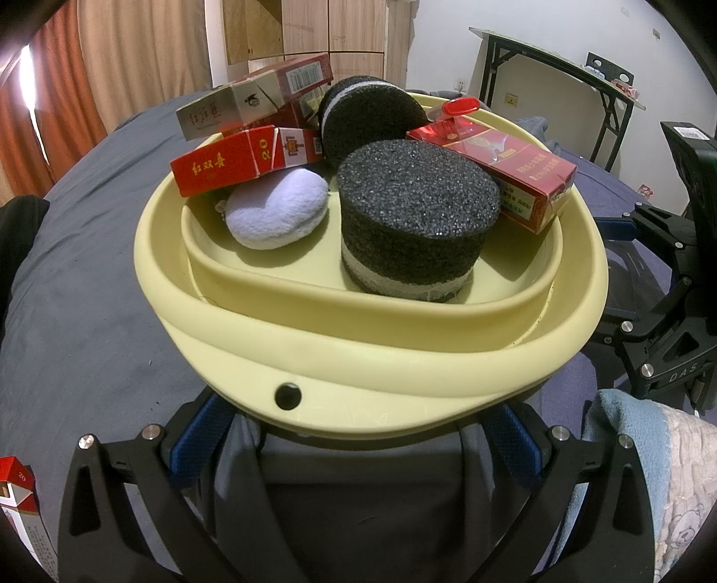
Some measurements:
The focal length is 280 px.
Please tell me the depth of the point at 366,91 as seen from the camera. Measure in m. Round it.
approx. 0.11 m
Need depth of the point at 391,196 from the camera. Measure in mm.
approx. 82 mm
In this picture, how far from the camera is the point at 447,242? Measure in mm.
approx. 75 mm
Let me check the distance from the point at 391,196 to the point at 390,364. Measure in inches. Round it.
approx. 2 in
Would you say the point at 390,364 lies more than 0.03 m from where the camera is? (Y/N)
Y
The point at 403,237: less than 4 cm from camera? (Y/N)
N
